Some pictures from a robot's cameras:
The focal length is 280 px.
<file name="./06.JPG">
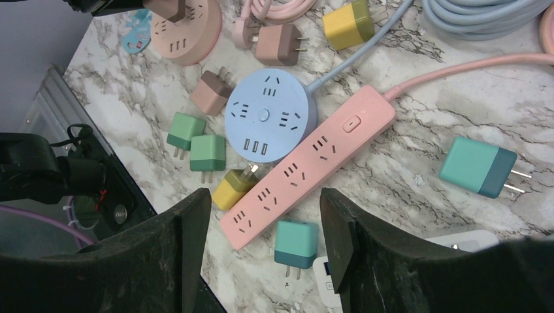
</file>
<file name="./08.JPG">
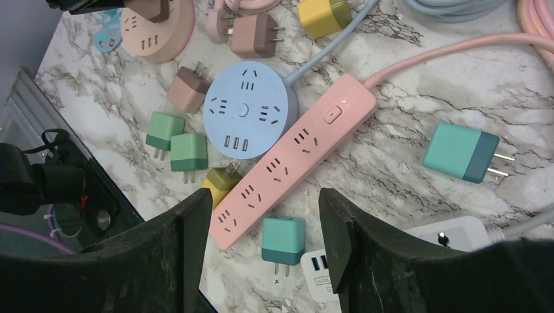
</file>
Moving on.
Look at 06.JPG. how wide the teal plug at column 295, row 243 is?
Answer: The breadth of the teal plug at column 295, row 243 is about 5 cm.
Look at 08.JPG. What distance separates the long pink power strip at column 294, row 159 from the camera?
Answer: The long pink power strip at column 294, row 159 appears at a camera distance of 28 cm.
